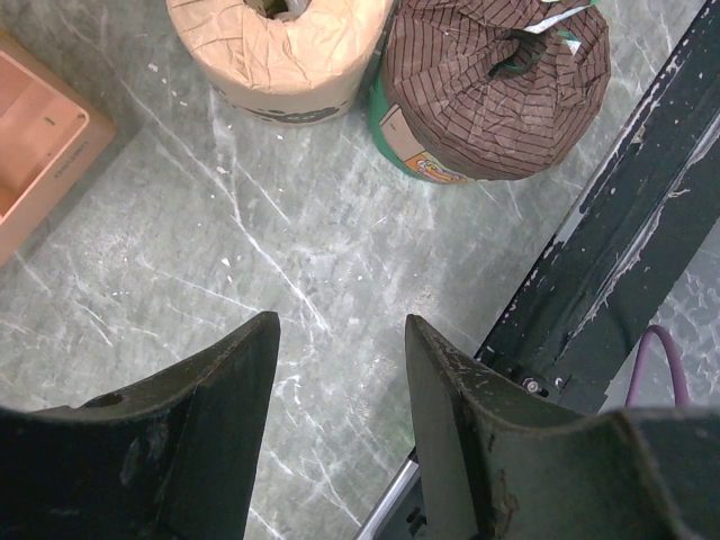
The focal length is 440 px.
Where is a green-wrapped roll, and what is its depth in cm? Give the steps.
Position in the image: (495, 91)
Edge pixels: (385, 90), (604, 90)
Span in pixels = 604 - 385 = 219 px
Real span ≈ 11.2 cm
Depth = focal length · real span / span in pixels = 440 · 11.2 / 219 = 22.5 cm
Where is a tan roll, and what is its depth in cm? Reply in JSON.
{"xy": [282, 46], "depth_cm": 21.1}
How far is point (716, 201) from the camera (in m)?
0.373
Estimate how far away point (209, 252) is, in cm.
32.9
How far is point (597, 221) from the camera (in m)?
0.365
